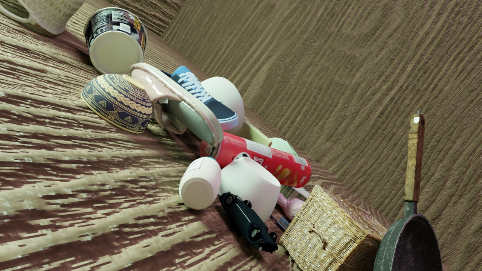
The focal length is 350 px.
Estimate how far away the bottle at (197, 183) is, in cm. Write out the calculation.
Edge pixels: (200, 157), (200, 209)
Real size ≈ 7.5 cm
Size in pixels = 209 - 157 = 52 px
Distance = focal length · real size / size in pixels = 350 · 7.5 / 52 = 50.5 cm
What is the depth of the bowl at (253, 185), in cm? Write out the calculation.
Edge pixels: (221, 169), (276, 203)
Real size ≈ 10.9 cm
Size in pixels = √((276 - 221)² + (203 - 169)²) = 65 px
Distance = focal length · real size / size in pixels = 350 · 10.9 / 65 = 58.7 cm
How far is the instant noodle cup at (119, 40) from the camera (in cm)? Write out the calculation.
Edge pixels: (116, 7), (116, 73)
Real size ≈ 14.3 cm
Size in pixels = 73 - 7 = 66 px
Distance = focal length · real size / size in pixels = 350 · 14.3 / 66 = 75.8 cm
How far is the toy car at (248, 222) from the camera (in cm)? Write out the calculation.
Edge pixels: (223, 193), (272, 252)
Real size ≈ 10.5 cm
Size in pixels = √((272 - 223)² + (252 - 193)²) = 77 px
Distance = focal length · real size / size in pixels = 350 · 10.5 / 77 = 47.7 cm
